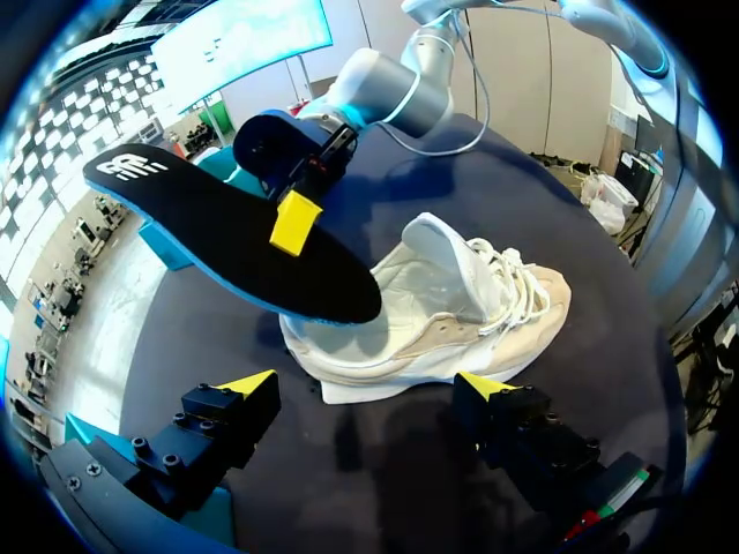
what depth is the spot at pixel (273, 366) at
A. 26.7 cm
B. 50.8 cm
A
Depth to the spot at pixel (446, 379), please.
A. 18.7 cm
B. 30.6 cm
A
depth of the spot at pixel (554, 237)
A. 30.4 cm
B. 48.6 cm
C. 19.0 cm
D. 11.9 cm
A
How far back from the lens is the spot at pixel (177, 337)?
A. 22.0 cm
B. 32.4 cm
B
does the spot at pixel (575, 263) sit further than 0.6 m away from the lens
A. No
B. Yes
A
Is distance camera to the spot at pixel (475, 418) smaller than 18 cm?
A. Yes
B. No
A
